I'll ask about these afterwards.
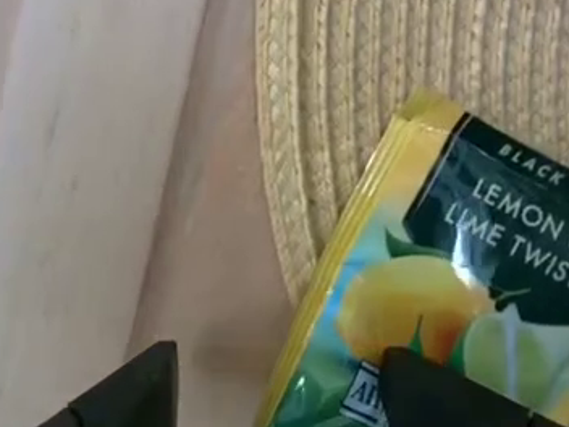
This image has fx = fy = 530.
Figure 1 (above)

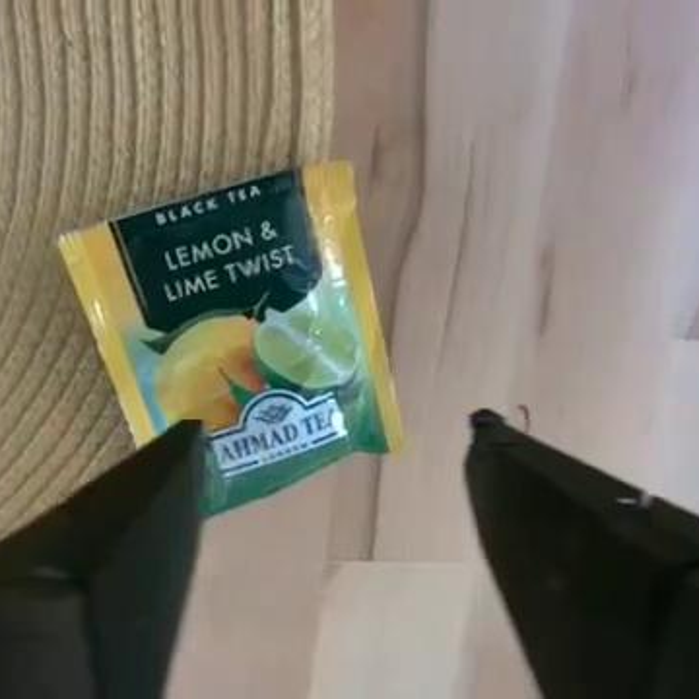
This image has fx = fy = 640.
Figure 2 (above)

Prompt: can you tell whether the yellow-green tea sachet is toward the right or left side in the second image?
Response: Left.

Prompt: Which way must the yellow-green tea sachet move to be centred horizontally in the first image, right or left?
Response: Left.

